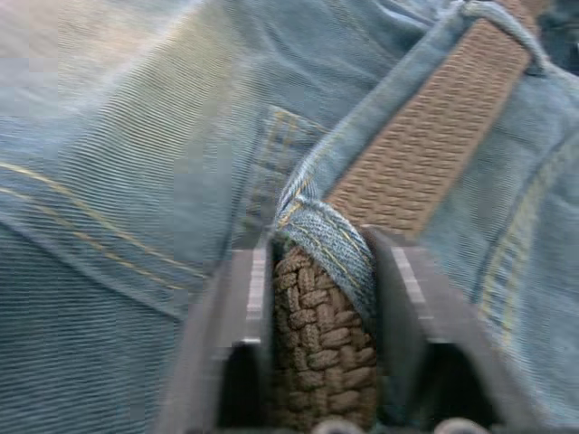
Quick one: depth of the point at column 549, row 116 in cm? Leave out the unit. 16.1
Quick one: depth of the point at column 148, row 281 in cm? Leave out the unit. 8.8
Quick one: depth of the point at column 399, row 168 in cm? Leave out the unit. 11.0
Quick one: depth of the dark brown braided belt at column 316, row 348 in cm? Leave out the unit. 7.0
Quick one: depth of the point at column 360, row 150 in cm? Leave out the unit. 11.6
Quick one: depth of the point at column 569, row 325 in cm? Leave out the unit. 12.3
What's the camera depth reading for the point at column 194, row 84 in cm? Leave out the unit. 12.3
